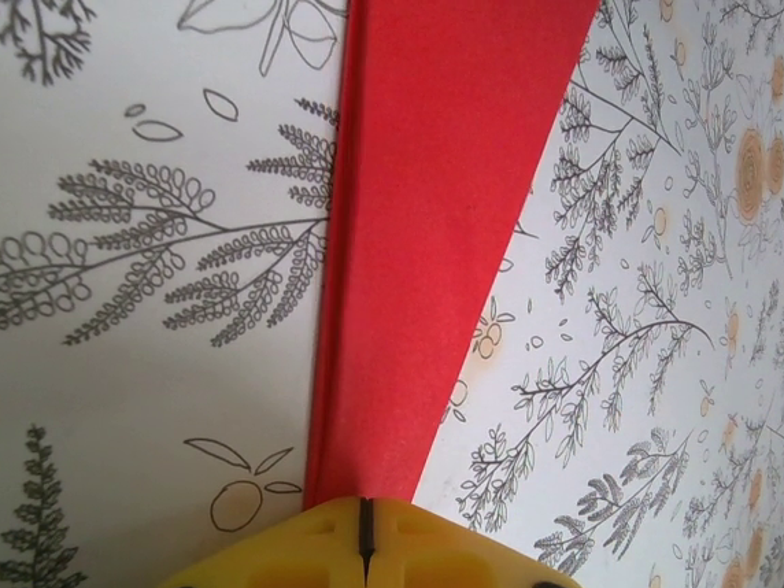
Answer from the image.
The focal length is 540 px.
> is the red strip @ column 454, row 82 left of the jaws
No
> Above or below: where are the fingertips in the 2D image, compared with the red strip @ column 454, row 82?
Below
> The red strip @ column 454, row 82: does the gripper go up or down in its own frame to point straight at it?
Up
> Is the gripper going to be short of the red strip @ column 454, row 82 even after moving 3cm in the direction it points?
Yes
